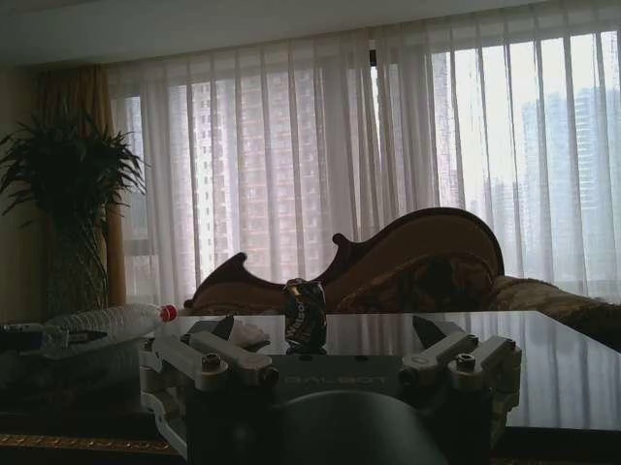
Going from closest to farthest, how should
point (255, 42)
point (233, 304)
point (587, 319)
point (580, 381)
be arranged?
point (580, 381)
point (587, 319)
point (233, 304)
point (255, 42)

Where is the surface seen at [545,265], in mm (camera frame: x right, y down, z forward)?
(1518, 198, 2390)

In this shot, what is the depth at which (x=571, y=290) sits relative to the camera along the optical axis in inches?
92.46

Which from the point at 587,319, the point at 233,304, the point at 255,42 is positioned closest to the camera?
the point at 587,319

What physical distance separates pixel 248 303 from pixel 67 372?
4.612 ft

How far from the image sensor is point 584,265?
7.709 ft

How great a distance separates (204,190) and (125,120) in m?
0.855

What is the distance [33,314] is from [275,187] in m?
1.969

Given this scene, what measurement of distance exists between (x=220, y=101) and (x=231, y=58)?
1.035ft

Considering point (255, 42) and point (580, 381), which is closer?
point (580, 381)

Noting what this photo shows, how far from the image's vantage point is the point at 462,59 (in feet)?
8.187

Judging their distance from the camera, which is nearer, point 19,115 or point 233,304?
point 233,304

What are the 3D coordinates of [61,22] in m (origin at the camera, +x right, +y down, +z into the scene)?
(-1.365, -1.186, 2.095)

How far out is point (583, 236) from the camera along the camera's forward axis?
92.66 inches

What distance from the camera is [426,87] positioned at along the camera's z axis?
8.332 feet

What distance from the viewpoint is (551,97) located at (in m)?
2.399

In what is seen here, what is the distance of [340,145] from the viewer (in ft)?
8.550

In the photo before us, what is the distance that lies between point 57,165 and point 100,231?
1.478ft

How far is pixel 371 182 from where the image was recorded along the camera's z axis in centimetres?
257.6

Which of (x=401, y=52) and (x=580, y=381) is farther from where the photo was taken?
(x=401, y=52)

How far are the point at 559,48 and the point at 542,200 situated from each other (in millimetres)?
971

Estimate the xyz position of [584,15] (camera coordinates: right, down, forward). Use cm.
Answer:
(174.9, -138.1, 237.3)

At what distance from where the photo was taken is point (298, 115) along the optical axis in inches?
104.27
